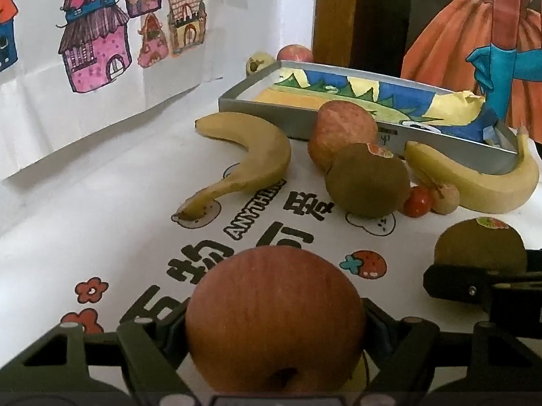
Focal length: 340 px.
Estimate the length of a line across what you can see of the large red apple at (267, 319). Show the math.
True span ~ 6.1 cm
Edge pixels: (185, 319), (364, 320)
Span in pixels = sqrt((364 - 185)**2 + (320 - 319)**2) = 179 px
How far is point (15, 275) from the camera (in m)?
0.182
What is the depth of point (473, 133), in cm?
41.9
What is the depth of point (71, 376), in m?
0.061
